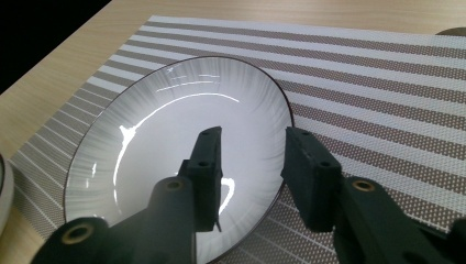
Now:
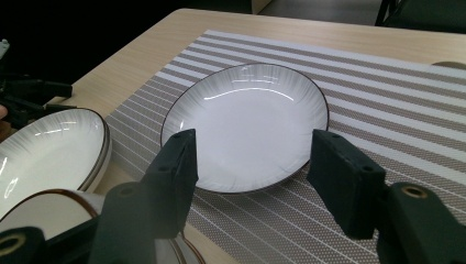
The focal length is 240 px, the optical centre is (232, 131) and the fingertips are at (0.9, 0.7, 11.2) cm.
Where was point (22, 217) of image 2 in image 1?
out of view
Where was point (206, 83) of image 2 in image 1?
[135, 90]
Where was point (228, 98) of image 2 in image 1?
[167, 108]
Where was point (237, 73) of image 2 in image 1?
[176, 72]
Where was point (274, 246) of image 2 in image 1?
out of view
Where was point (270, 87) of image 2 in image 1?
[220, 89]
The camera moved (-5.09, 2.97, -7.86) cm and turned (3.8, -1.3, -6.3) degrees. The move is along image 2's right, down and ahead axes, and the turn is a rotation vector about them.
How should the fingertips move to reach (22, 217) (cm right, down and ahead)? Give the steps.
Same point in image 1: out of view, so can't triangulate
Depth by eye ≈ 10.7 cm
Right of the camera ≈ -9.5 cm
Down from the camera ≈ 3.9 cm
From the fingertips = (right, down, depth) - fingertips = (-9.5, 3.9, 10.7) - (0.9, 0.7, 11.2) = (-10.4, 3.2, -0.5) cm
Would the fingertips close on that exact spot? no
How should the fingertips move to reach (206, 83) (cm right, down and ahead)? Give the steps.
Same point in image 1: (135, 90)
Lens distortion: small
Without the rotation = (135, 90) rotated by (-3.8, 1.3, 6.3) degrees = (146, 97)
Disparity in x = 146 - 206 = -60 px
Pixels from centre = 146 - 232 = -86 px
Depth = (focal length × move right - pixels from centre × move ahead) / disparity = (240 × (-5.09) - (-86) × (-7.86)) / (-60) = (-1221.6 - 675.96) / (-60) = -1897.56 / (-60) = 31.6 cm
Right of the camera = (x - centre x) × depth / focal length = (206 - 232) × 31.6 / 240 = -3.4 cm
Down from the camera = (y - centre y) × depth / focal length = (83 - 131) × 31.6 / 240 = -6.3 cm
From the fingertips = (right, down, depth) - fingertips = (-3.4, -6.3, 31.6) - (0.9, 0.7, 11.2) = (-4.3, -7.0, 20.4) cm
Would the fingertips close on that exact spot? no
